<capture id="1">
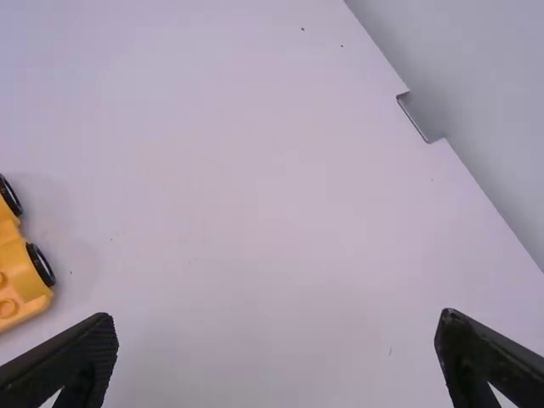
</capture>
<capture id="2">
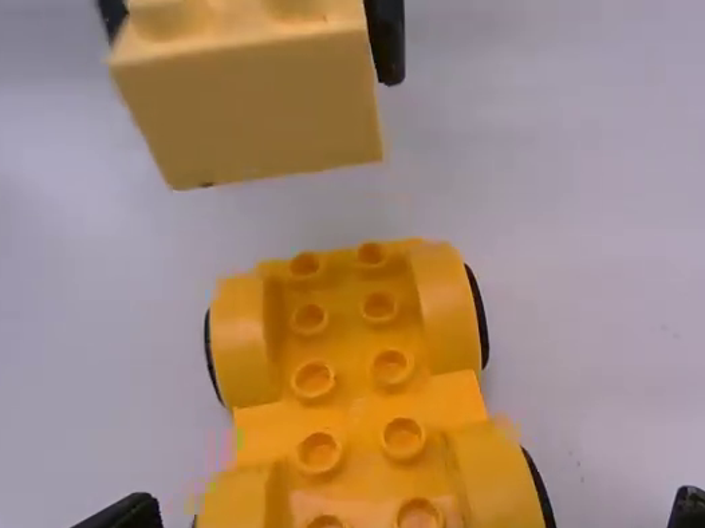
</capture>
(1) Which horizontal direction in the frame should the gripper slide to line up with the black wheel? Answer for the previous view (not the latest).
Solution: Left.
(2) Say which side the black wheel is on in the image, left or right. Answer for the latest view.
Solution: Right.
